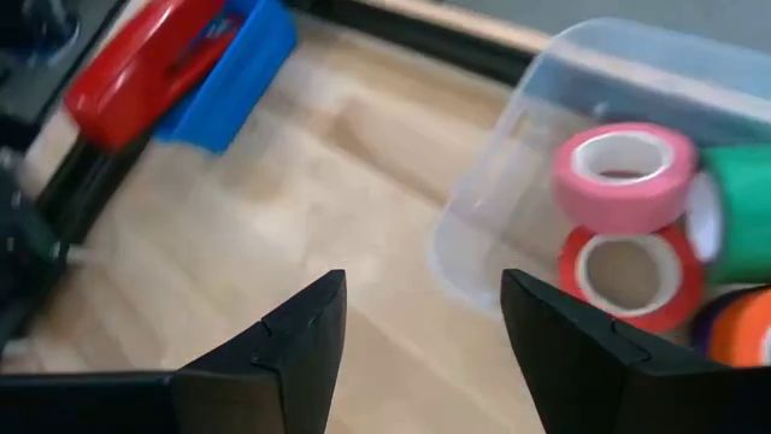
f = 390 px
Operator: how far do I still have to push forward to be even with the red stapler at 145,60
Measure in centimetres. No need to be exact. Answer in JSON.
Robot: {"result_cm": 21}
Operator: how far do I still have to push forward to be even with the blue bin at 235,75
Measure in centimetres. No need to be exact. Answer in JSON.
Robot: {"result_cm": 25}
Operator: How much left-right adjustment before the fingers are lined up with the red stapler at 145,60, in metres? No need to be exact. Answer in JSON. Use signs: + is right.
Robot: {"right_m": -0.20}
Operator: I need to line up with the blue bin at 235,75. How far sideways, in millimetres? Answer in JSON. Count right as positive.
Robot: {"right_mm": -141}
